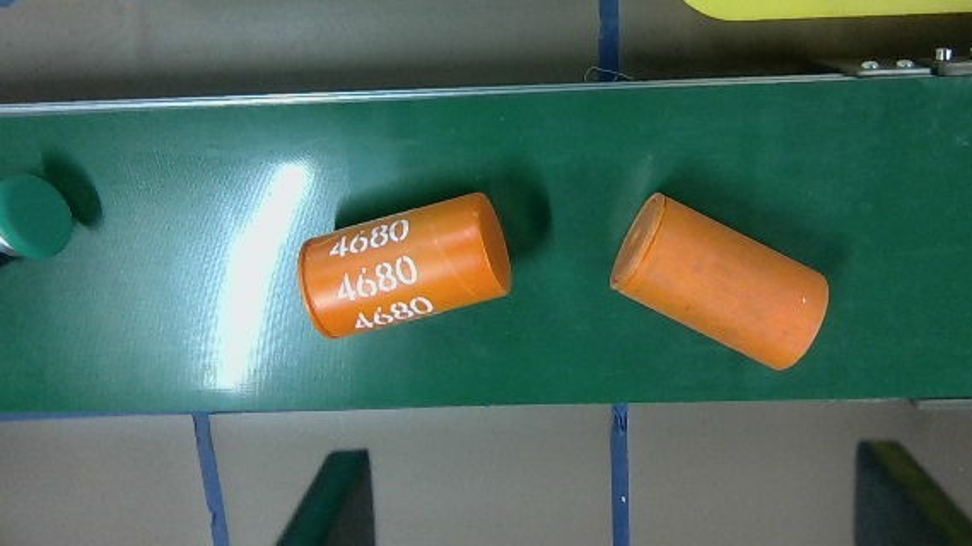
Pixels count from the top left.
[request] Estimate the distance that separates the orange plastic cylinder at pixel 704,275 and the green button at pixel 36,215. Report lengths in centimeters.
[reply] They're about 29.0cm apart.
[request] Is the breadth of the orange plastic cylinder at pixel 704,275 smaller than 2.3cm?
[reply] no
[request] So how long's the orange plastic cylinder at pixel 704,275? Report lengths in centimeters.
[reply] Roughly 8.7cm.
